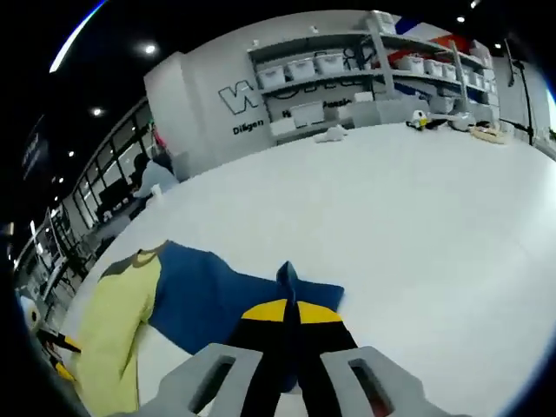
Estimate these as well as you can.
Q: What is the distance between the camera and point <299, 144>? A rough figure will do.
A: 834 millimetres
Q: How far is point <239, 294> from me, looking through this camera? A rough figure will do.
A: 178 millimetres
Q: Find the distance between the table near <417, 200> and the camera. A rough figure will do.
A: 231 millimetres
Q: Give me the range from the camera to the blue sleeve near <218, 291>. A rough figure will do.
A: 191 millimetres
Q: Distance of point <239, 294> relative to the table near <417, 200>? A rough figure will do.
A: 276 millimetres
